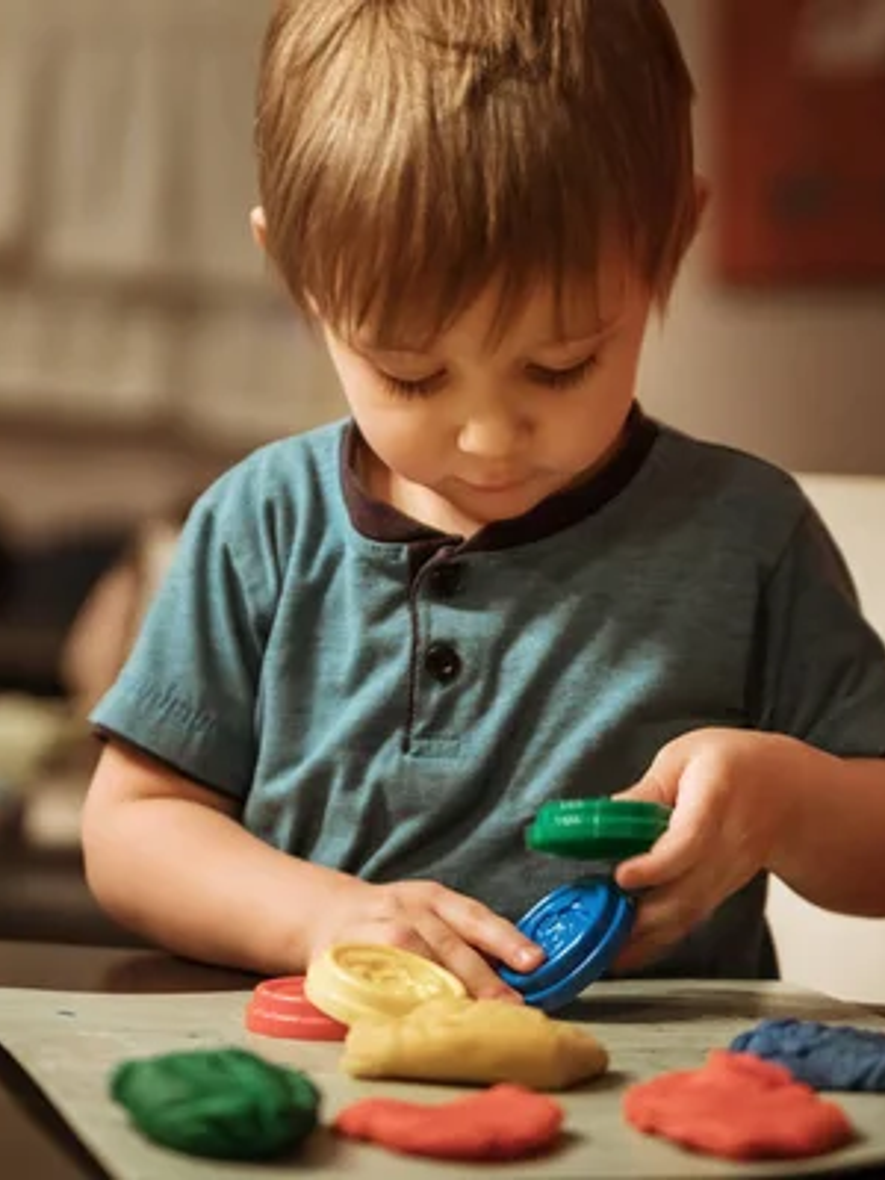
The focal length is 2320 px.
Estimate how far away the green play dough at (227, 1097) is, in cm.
60.2
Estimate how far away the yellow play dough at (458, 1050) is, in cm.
67.3
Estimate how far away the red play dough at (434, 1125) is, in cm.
60.6
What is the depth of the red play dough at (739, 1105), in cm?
61.8
